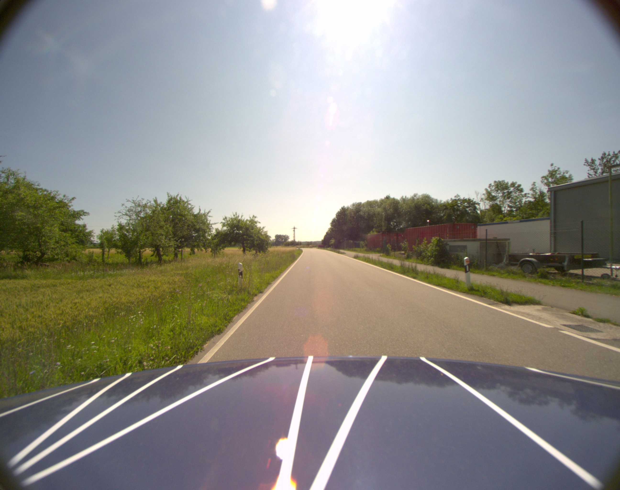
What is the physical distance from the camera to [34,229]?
1423cm

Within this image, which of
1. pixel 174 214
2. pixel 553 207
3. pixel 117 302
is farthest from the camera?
pixel 174 214

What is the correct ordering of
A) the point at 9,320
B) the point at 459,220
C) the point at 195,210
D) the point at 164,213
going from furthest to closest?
the point at 459,220, the point at 195,210, the point at 164,213, the point at 9,320

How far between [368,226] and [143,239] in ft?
193

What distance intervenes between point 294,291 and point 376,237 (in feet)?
94.8

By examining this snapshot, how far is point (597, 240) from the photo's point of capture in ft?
39.0

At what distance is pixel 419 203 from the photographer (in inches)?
2215

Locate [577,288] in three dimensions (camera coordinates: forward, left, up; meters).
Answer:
(6.99, -8.56, -1.31)

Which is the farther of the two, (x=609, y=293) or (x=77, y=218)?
(x=77, y=218)

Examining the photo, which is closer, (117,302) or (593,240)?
(117,302)

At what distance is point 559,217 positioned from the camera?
13.3m

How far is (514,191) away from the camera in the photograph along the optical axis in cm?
4784

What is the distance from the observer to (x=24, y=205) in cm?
1293

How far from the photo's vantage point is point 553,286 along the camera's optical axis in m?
7.32

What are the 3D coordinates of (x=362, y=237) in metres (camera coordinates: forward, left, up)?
(65.73, -15.50, 2.95)

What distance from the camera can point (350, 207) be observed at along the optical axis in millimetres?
74389

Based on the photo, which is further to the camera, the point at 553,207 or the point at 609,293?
the point at 553,207

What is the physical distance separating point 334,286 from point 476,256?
856 centimetres

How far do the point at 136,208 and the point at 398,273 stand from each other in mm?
21603

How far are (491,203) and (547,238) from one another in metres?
43.1

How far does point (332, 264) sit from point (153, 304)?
13.7 metres

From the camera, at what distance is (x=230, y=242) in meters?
23.7

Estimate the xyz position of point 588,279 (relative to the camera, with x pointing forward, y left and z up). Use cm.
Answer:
(832, -1061, -121)
